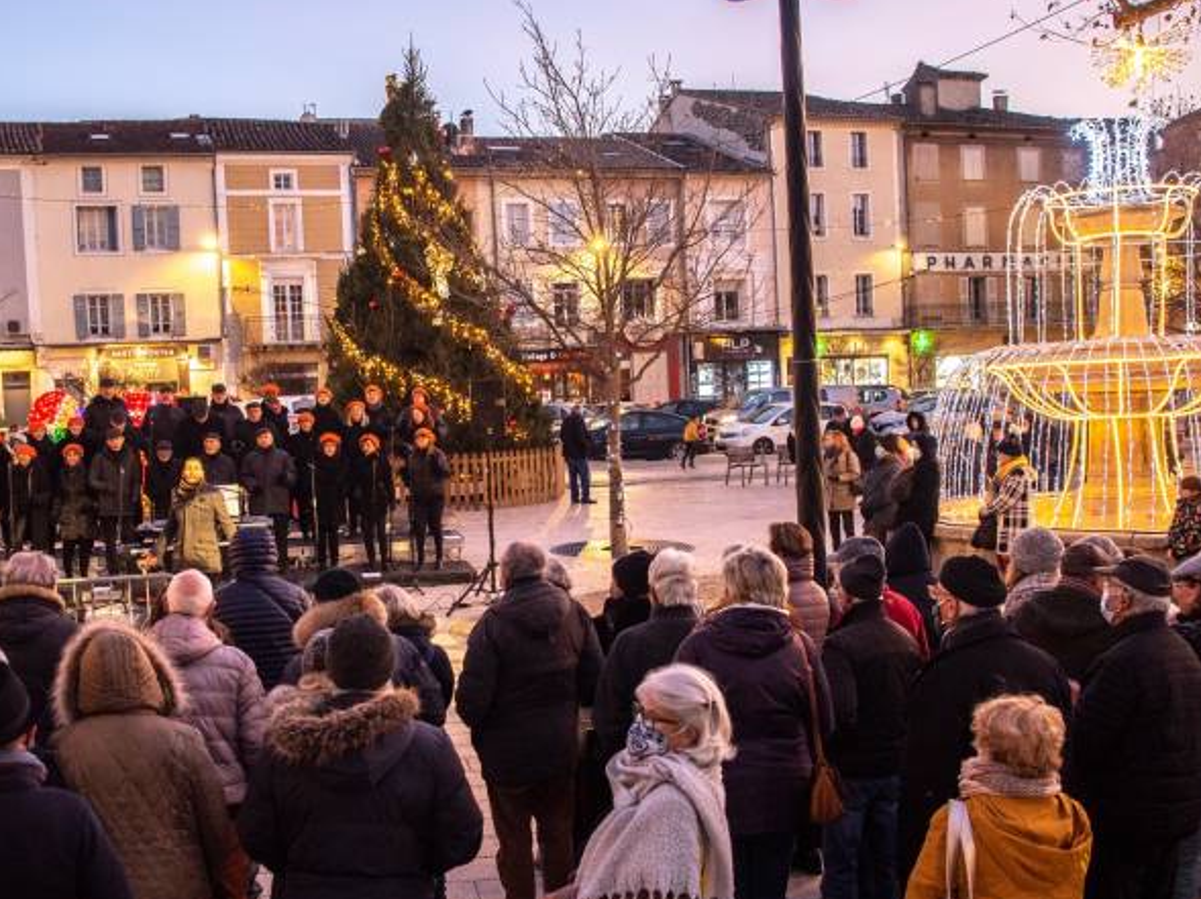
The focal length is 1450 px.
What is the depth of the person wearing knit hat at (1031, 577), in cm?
595.3
